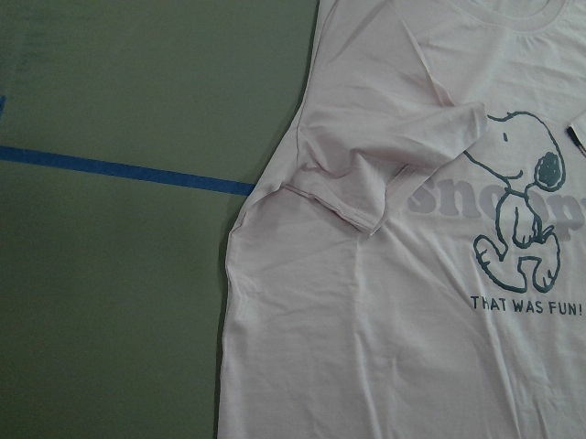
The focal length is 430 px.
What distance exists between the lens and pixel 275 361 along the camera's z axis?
297 mm

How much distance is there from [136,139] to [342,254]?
177 millimetres

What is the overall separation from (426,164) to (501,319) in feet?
0.461

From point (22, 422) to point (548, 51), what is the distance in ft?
1.795

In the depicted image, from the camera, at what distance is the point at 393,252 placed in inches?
13.27

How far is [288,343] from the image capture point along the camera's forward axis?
303 mm

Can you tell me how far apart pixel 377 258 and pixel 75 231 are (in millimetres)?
220

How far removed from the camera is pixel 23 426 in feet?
0.844

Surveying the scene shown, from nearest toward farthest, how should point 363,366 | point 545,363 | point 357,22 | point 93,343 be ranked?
1. point 93,343
2. point 363,366
3. point 545,363
4. point 357,22

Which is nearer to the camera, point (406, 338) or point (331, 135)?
point (406, 338)

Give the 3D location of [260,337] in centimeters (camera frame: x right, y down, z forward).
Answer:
(-2.3, 8.2, 29.9)

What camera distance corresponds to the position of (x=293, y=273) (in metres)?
0.316

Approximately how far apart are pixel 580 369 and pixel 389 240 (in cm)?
19.6

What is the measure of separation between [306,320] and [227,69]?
209mm

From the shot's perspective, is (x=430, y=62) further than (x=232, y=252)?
Yes

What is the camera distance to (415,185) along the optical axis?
14.01 inches

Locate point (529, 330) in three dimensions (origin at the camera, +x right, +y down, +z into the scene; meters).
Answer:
(0.194, 0.089, 0.349)

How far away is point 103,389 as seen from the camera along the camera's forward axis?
27.2 cm

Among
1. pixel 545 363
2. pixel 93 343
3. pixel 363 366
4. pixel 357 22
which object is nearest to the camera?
pixel 93 343

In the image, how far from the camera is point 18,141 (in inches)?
11.67

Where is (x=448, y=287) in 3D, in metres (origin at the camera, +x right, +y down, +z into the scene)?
(0.124, 0.053, 0.341)

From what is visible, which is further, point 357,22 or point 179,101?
point 357,22

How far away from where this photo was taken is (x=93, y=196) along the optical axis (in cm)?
29.9
